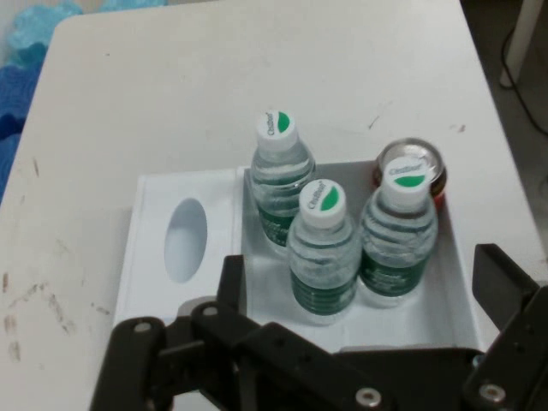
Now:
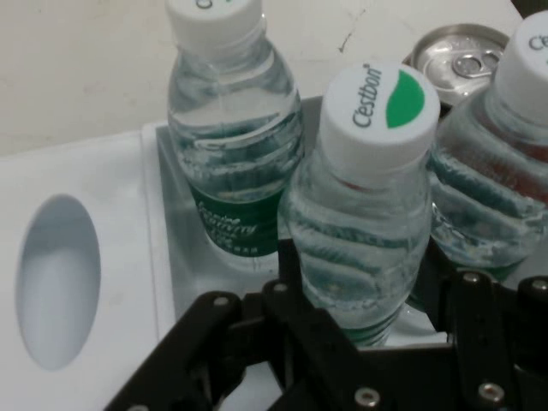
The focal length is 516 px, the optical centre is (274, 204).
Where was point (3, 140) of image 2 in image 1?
[154, 159]
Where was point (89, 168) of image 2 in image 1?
[207, 186]
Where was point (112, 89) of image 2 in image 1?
[222, 135]
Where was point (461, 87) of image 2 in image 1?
hidden
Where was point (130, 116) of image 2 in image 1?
[230, 153]
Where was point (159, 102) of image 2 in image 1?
[249, 147]
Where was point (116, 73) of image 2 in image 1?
[225, 124]
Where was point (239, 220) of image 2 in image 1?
[279, 225]
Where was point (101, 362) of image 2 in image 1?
[202, 283]
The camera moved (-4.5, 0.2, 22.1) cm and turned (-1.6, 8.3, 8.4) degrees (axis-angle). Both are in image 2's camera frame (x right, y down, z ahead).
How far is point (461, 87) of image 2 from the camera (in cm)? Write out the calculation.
Same point in image 1: hidden, so can't triangulate
Estimated depth ≈ 23.8 cm
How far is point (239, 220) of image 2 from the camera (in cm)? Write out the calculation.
Same point in image 1: (279, 225)
Lens distortion: small
Without the rotation = (279, 225) rotated by (1.6, -8.3, -8.4) degrees = (206, 215)
Shift in x = 206 − 239 = -33 px
Pixels from centre = 206 − 274 = -68 px
Depth = (focal length × move right − pixels from centre × move ahead) ÷ shift = (516 × (-4.5) − (-68) × 22.1) ÷ (-33) = (-2322 − (-1502.8)) ÷ (-33) = -819.2 ÷ (-33) = 24.8 cm
